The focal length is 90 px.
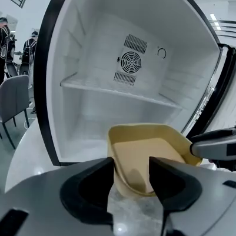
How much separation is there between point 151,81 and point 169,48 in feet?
0.57

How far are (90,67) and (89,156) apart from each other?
0.921 feet

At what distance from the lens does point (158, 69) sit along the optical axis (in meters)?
0.33

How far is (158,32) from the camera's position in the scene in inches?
8.64

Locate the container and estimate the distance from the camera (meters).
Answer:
[146, 145], 0.146 meters

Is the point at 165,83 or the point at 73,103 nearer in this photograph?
the point at 73,103

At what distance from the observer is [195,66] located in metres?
0.21

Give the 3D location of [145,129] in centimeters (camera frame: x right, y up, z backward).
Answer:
(4.6, -2.0, -14.7)

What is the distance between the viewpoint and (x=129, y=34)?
0.781 ft

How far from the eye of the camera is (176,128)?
0.29 meters

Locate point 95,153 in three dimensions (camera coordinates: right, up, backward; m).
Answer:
(-0.063, -0.098, -0.240)

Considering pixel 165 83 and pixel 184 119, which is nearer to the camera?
pixel 184 119

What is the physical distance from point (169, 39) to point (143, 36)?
105 mm

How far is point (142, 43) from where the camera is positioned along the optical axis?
261 millimetres

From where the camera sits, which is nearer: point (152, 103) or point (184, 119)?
point (184, 119)

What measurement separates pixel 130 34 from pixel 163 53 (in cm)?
16.5

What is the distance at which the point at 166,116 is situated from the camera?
33.1cm

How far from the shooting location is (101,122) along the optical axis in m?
0.36
